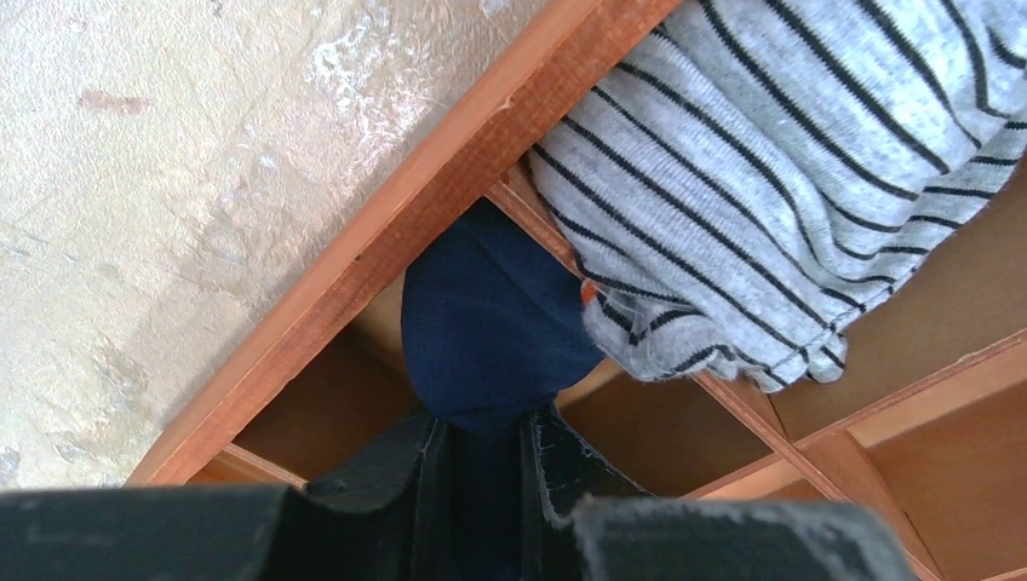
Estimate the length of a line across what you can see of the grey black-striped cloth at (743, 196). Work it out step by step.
Real size ≈ 6.8 cm
Opposite edges: (541, 196), (993, 196)
Apparent size = 993 - 541 = 452 px
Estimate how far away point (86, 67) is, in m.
0.11
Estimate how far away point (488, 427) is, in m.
0.10
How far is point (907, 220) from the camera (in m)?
0.08
